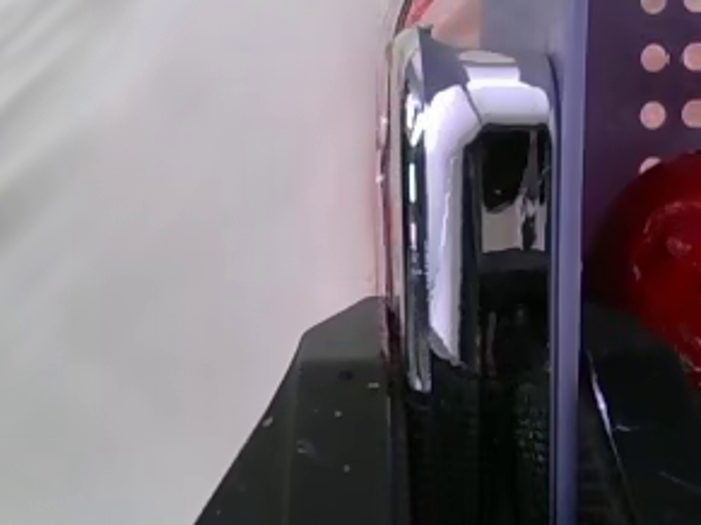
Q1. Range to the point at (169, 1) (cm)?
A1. around 22.1 cm

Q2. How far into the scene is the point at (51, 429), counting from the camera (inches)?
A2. around 8.9 in

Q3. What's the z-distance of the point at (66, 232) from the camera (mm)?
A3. around 224 mm

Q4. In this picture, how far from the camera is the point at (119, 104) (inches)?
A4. around 8.7 in

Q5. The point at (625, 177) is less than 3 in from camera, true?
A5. nope

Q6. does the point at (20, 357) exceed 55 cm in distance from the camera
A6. nope

